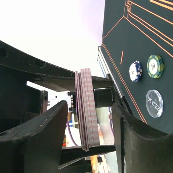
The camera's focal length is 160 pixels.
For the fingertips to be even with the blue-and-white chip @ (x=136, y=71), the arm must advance 0.15 m.
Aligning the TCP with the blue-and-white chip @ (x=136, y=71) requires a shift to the right.
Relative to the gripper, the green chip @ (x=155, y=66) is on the right.
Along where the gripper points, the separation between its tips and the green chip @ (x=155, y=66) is 0.11 m.
